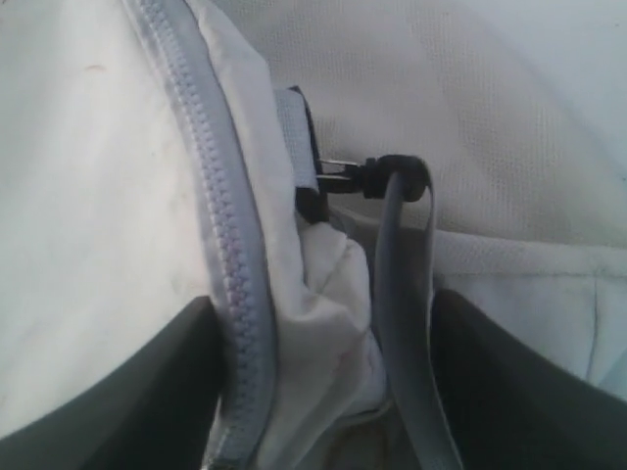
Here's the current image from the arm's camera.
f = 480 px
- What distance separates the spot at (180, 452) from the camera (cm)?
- 9.0cm
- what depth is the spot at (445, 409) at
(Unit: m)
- 0.110m
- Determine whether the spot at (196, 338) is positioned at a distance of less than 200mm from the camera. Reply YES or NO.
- YES
